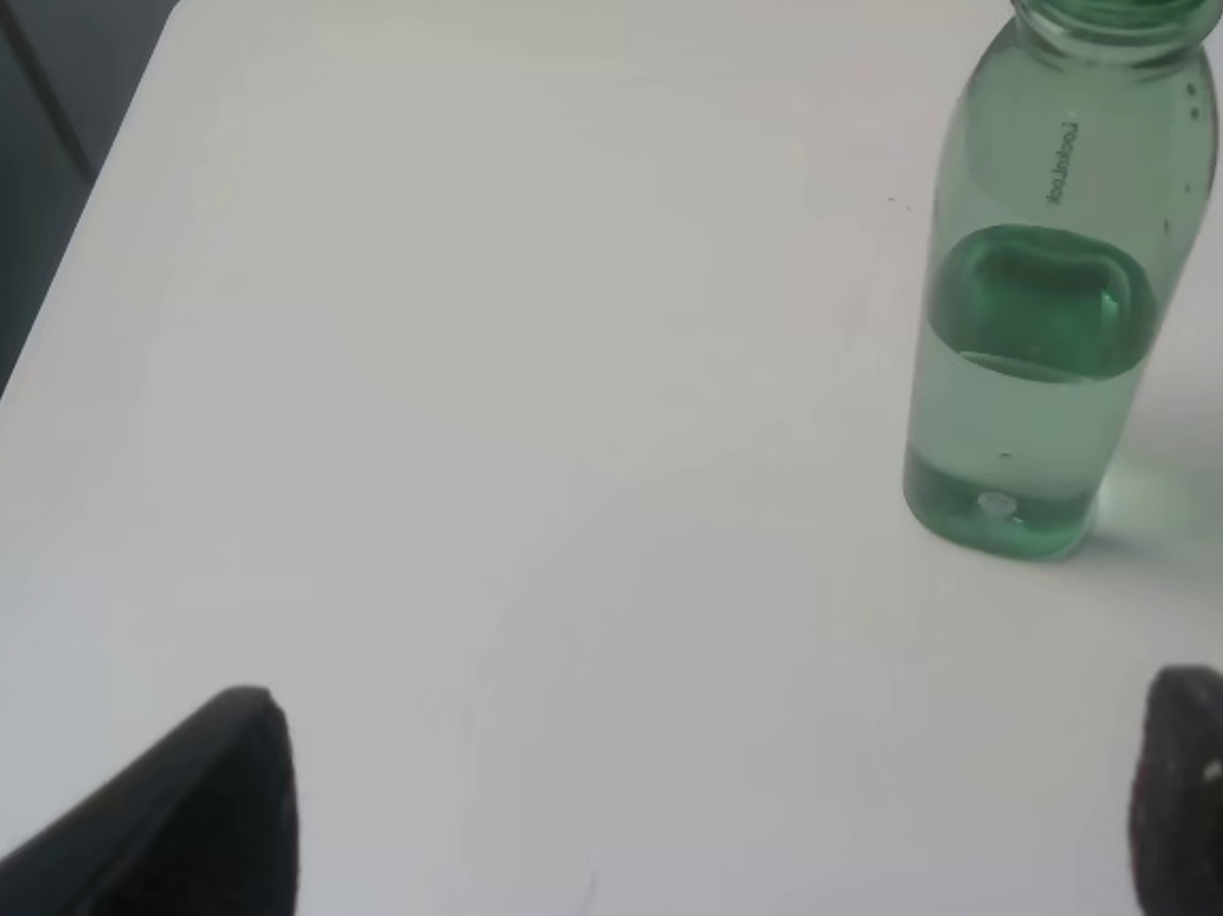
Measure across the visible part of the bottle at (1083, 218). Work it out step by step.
Real size ≈ 6.4 cm
Edges: (939, 182), (1191, 245)
Size in the image = √((1191 - 939)² + (245 - 182)²) = 260 px
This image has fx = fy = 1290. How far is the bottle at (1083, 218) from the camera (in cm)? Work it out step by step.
Depth = focal length · real size / size in the image = 1290 · 6.4 / 260 = 31.8 cm
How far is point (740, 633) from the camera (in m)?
0.42
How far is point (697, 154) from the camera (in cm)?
56.9
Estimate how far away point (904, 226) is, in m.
0.53
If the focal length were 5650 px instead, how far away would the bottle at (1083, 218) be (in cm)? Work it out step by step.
Depth = focal length · real size / size in the image = 5650 · 6.4 / 260 = 139.1 cm
